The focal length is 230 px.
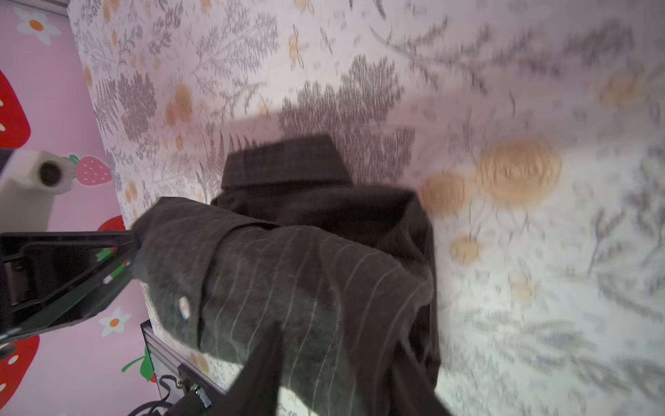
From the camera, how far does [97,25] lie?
408 mm

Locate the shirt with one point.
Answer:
[306,281]

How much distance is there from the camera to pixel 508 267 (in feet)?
0.490

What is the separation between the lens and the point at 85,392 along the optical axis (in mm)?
570

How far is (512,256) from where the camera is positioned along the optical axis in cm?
14.7

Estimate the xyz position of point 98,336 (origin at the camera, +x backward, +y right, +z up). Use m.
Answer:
(-0.575, -0.569, -0.308)

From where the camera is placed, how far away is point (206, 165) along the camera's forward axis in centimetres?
31.4

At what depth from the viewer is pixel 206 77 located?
0.274m

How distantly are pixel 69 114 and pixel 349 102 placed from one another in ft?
2.238

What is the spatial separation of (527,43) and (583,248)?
10.8 centimetres

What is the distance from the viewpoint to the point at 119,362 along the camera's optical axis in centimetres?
61.1

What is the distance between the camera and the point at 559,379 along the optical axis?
0.480ft

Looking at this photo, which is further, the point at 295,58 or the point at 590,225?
the point at 295,58

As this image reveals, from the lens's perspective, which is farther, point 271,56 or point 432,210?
point 271,56

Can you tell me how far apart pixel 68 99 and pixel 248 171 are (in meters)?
0.578

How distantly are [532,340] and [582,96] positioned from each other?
0.137 metres

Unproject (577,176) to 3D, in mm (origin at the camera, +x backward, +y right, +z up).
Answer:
(-124, 132, 13)

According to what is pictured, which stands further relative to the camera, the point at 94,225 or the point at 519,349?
the point at 94,225
